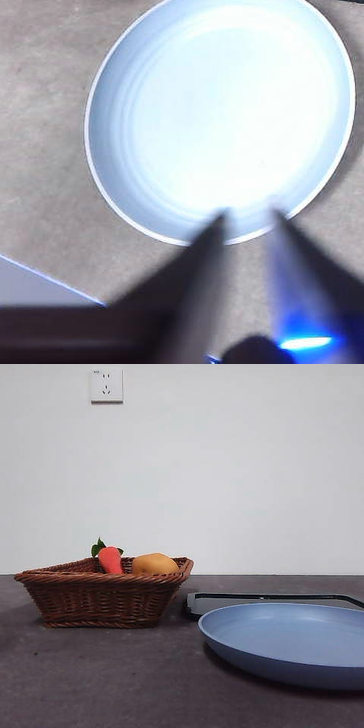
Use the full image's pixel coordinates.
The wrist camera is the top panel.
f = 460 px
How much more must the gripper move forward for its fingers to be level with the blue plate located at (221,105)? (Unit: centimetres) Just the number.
23.0
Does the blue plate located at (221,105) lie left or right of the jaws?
left
